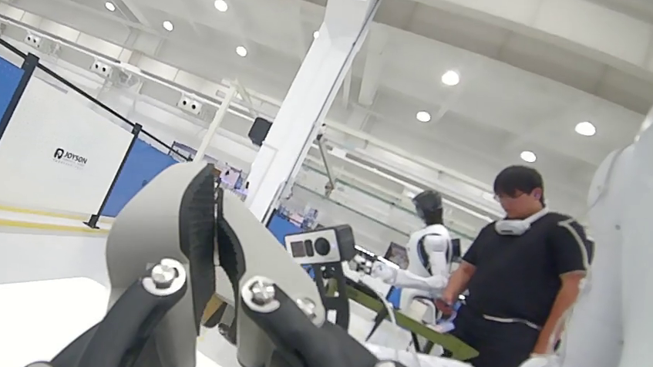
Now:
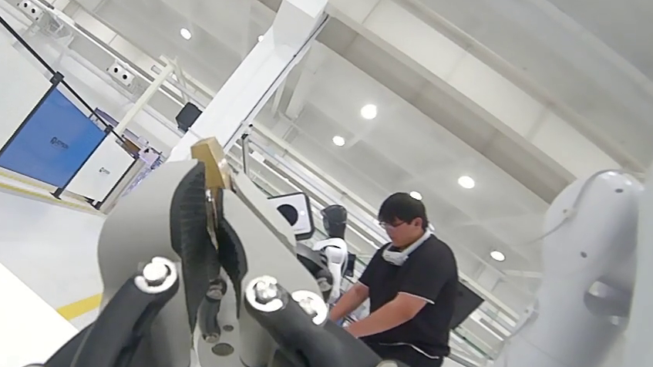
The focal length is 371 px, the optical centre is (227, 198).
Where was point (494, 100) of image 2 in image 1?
[593, 32]
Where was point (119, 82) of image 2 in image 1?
[190, 112]
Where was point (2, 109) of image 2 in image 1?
[98, 167]
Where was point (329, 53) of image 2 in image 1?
[391, 31]
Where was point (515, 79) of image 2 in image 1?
[612, 2]
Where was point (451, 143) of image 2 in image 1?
[554, 91]
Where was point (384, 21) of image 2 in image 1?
out of view
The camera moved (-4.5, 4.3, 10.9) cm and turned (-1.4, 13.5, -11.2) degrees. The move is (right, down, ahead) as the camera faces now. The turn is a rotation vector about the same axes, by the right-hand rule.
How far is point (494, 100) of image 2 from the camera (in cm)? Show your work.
Match in image 1: (593, 32)
Lens distortion: too large to triangulate
Depth ≈ 656.2 cm
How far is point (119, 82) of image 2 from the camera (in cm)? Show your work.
Match in image 1: (190, 112)
Lens distortion: small
Corrected for the turn = (190, 112) rotated by (1.4, -13.5, 11.2) degrees = (118, 83)
Shift in x = 118 - 119 = -1 px, too small to triangulate
Depth ≈ 730.4 cm
